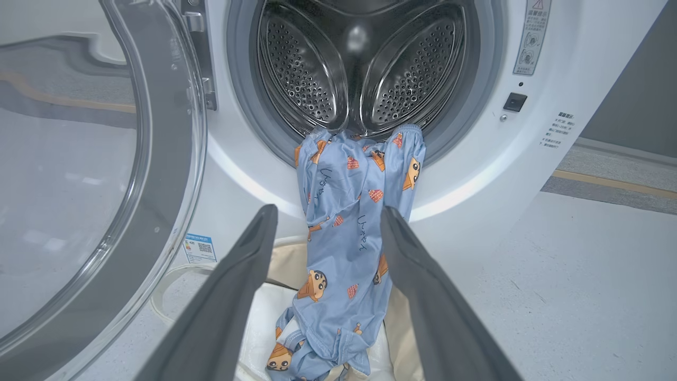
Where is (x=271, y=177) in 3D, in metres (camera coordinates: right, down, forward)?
(-0.111, -0.012, 0.431)

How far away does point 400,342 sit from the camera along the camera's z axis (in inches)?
15.90

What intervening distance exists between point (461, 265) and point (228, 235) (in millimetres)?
457

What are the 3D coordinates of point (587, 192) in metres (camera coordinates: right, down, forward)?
(1.101, 0.031, 1.105)

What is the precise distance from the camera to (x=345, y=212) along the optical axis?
403 millimetres

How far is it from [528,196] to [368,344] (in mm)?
321

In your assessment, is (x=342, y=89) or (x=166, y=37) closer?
(x=166, y=37)

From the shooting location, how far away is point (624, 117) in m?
1.208

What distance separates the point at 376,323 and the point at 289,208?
0.228 metres

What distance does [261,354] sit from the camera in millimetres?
389

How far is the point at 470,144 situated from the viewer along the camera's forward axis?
36.4cm

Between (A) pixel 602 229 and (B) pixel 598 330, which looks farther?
(A) pixel 602 229

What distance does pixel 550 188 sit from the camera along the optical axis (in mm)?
1090

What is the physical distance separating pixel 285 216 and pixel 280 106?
0.604 ft

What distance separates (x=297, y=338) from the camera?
1.177 feet

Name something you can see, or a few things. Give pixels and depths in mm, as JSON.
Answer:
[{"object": "door", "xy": [163, 175], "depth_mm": 239}]

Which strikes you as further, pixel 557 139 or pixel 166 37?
pixel 557 139

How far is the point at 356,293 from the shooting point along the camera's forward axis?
38.8cm
